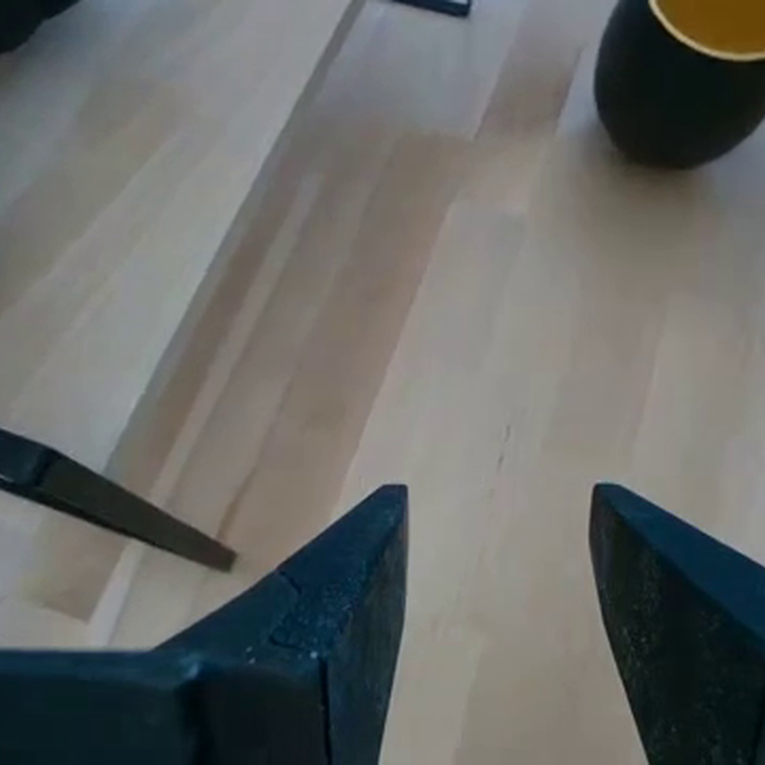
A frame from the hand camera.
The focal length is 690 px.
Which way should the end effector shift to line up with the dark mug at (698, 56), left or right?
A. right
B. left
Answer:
A. right
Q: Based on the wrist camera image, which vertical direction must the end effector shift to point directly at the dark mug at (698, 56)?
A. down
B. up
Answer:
B. up
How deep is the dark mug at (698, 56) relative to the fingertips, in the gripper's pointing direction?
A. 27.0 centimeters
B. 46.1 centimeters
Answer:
A. 27.0 centimeters
